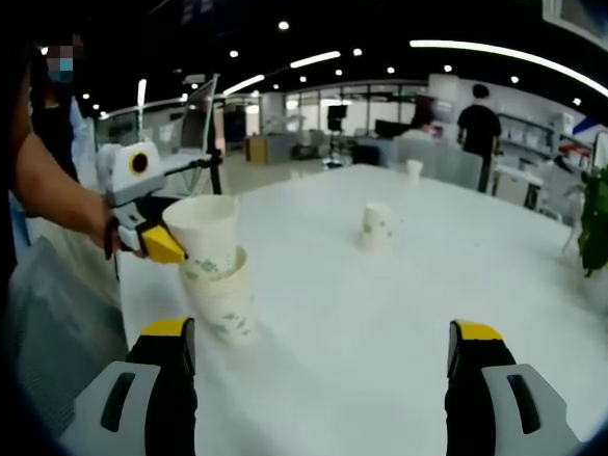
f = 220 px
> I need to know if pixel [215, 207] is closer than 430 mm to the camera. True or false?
true
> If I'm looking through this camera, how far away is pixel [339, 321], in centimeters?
Roughly 25.6 cm from the viewpoint.
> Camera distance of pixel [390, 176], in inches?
Maybe 37.4 in.
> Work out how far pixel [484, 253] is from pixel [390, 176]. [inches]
roughly 26.3 in
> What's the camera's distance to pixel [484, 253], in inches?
Maybe 13.9 in.
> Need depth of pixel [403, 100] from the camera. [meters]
Its depth is about 4.594 m.
